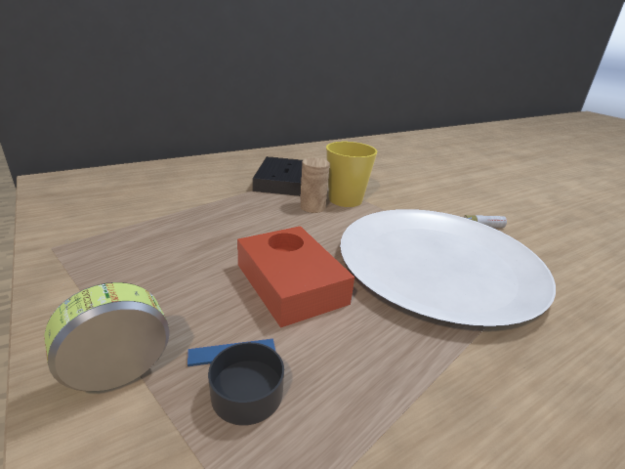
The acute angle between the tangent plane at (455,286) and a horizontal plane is 0°.
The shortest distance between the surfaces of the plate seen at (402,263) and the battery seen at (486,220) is 8 millimeters.
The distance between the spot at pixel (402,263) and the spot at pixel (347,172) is 184 millimeters.
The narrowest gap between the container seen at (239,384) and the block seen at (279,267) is 52 millimeters.
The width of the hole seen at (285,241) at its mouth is 43 millimeters.
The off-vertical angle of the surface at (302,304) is 0°.
